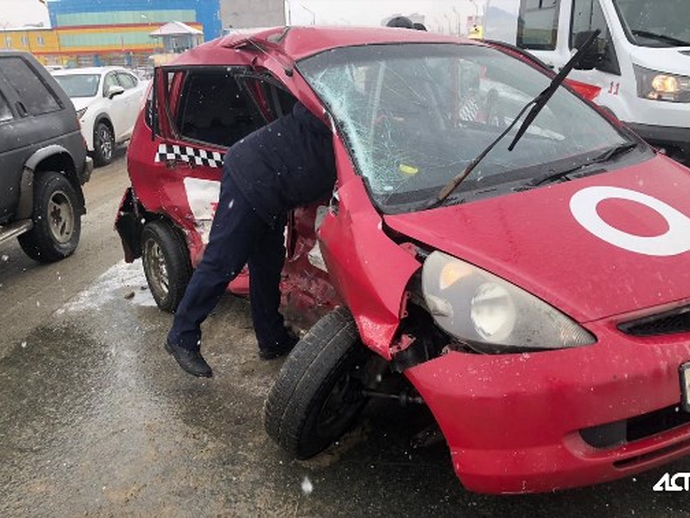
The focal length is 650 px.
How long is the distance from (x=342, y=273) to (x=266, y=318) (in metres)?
1.20

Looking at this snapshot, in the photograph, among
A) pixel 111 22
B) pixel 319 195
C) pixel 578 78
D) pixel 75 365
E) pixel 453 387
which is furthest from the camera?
pixel 111 22

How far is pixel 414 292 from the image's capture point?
209 centimetres

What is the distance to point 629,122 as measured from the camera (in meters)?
5.42

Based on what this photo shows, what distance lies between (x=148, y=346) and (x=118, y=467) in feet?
4.01

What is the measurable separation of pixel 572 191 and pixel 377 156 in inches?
29.2

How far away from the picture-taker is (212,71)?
3.52 m

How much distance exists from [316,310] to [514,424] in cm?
145

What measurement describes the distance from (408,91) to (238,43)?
0.91m

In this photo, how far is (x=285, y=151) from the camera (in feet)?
9.36

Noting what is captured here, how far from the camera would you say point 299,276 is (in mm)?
3260

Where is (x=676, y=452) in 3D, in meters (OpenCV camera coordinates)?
(0.99, 0.58, 1.98)

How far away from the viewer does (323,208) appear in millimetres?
2914

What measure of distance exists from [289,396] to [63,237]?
3.97 metres

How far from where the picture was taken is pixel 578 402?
1814 mm

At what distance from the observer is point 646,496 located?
237 centimetres

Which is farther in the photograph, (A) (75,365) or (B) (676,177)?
(A) (75,365)

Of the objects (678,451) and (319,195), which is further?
(319,195)

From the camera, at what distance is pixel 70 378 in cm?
347

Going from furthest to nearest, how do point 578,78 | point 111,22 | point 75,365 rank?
point 111,22
point 578,78
point 75,365

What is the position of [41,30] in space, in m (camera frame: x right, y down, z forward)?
(-24.21, -18.20, 51.03)

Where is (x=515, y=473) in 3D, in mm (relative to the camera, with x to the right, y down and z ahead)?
(491, 618, 1886)

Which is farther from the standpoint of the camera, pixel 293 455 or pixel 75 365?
pixel 75 365
